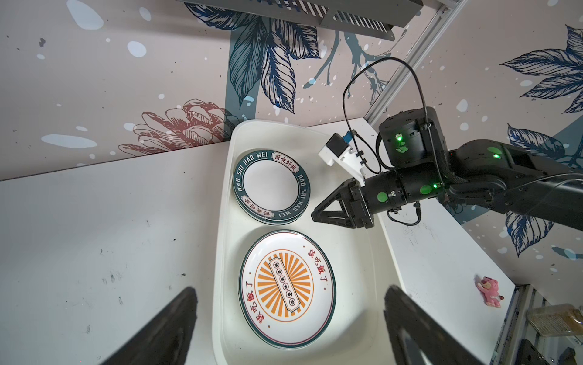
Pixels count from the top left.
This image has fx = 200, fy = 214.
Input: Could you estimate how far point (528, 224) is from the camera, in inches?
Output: 23.6 inches
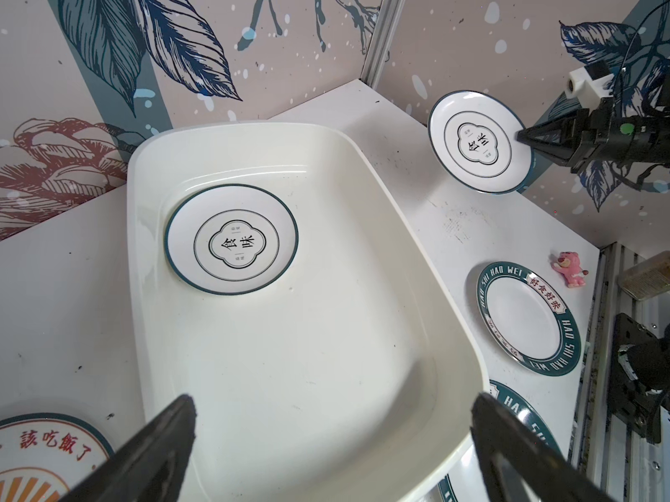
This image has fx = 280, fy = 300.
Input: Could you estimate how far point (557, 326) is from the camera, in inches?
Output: 19.2 inches
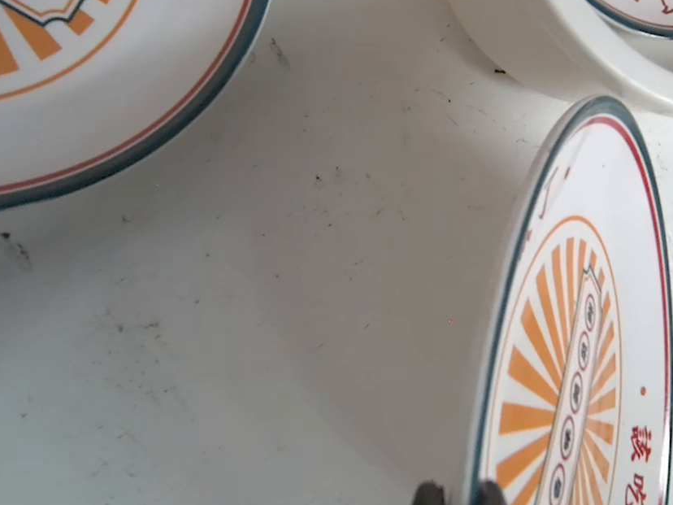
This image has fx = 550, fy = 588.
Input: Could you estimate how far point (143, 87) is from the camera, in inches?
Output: 7.4 inches
